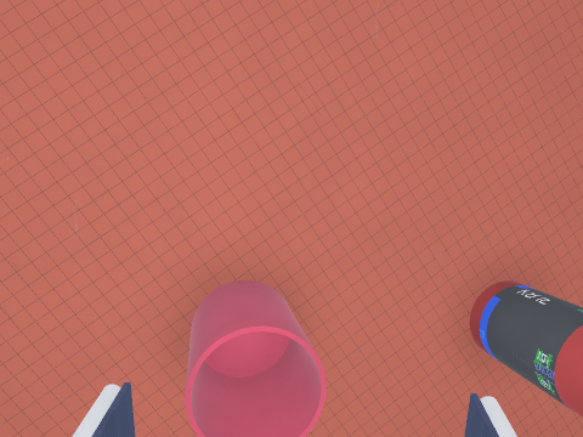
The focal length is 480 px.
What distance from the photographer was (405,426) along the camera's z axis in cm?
39.8

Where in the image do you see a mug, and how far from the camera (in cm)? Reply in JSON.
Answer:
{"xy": [252, 367], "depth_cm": 36.5}

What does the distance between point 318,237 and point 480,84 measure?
0.578ft

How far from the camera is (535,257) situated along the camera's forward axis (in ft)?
1.32

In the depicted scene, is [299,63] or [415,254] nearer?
[299,63]

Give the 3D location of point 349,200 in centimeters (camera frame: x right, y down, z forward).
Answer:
(4.5, -1.4, 36.8)

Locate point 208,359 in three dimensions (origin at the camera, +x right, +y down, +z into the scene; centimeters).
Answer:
(-6.1, 10.5, 35.9)

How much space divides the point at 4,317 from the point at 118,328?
0.244 ft

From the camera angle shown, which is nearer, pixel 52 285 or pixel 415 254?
pixel 52 285

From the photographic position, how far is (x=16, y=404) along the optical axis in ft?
1.12

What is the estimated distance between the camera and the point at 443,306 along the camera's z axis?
0.39 m

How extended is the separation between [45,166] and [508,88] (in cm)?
35.0

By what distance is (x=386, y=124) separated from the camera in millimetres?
366

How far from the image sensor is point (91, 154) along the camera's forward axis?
33.2cm

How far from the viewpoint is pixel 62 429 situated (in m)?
0.35

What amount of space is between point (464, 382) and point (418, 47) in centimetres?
27.7

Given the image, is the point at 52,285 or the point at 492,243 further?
the point at 492,243

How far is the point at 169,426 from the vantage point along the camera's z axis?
36.3 cm
